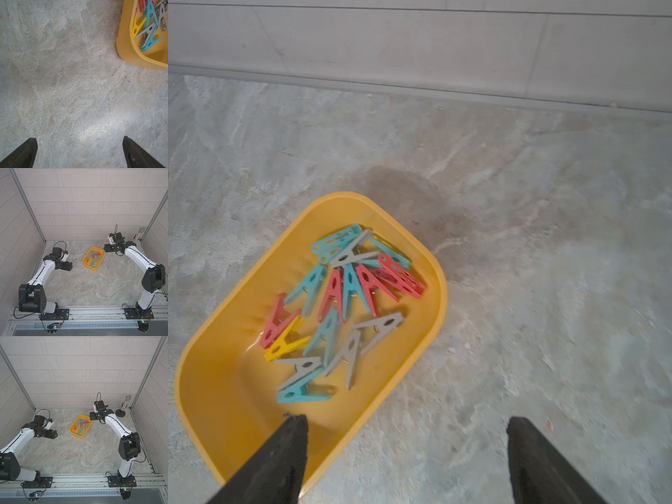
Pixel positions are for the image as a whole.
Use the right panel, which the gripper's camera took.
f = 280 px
**What is the Euclidean distance from the gripper fingertips to the box at 219,392? I need it in centimeters.**
roughly 29.1 cm

